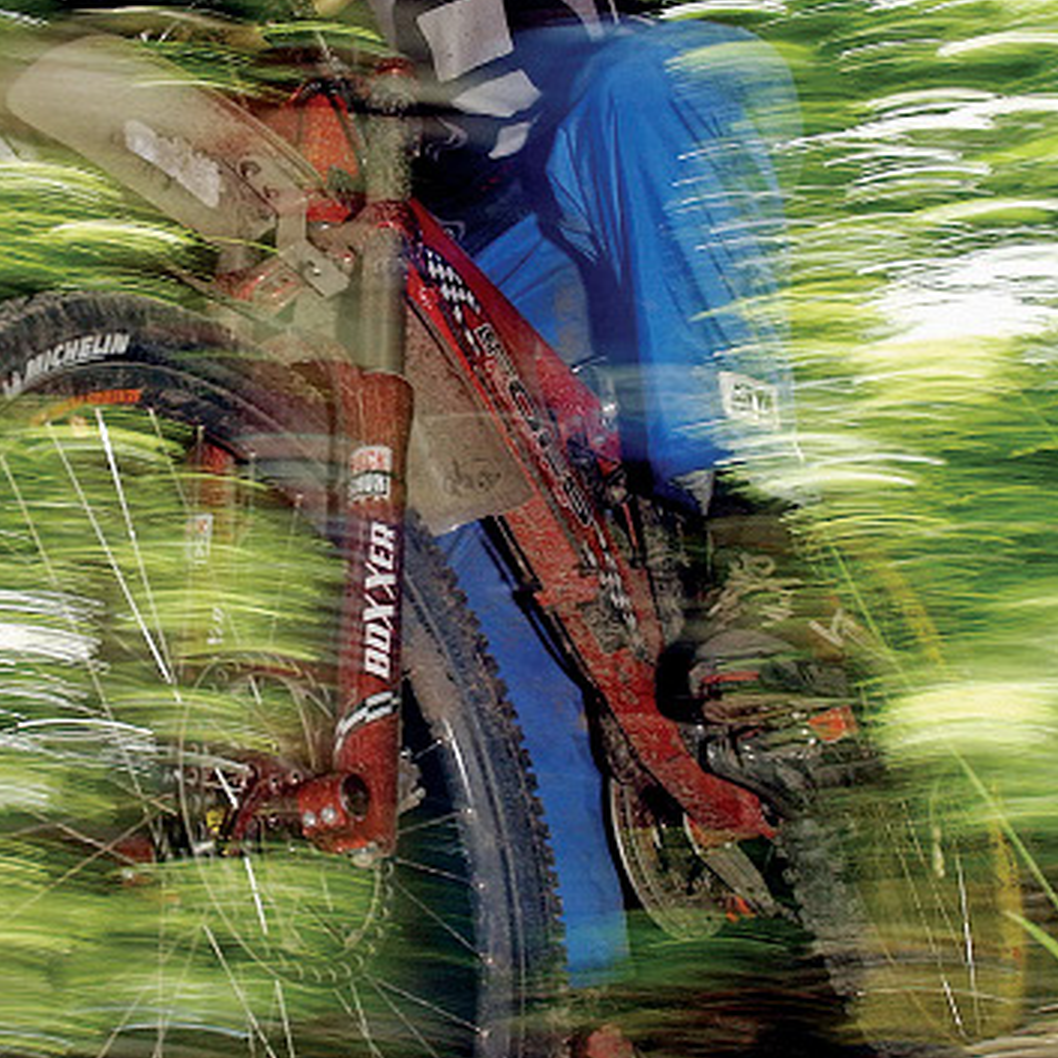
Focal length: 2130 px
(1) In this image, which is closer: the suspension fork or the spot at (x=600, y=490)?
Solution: The suspension fork.
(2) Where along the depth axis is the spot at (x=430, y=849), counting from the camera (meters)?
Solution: Around 1.91 m.
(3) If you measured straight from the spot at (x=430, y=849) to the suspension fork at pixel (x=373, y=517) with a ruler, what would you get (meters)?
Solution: Around 0.37 m.
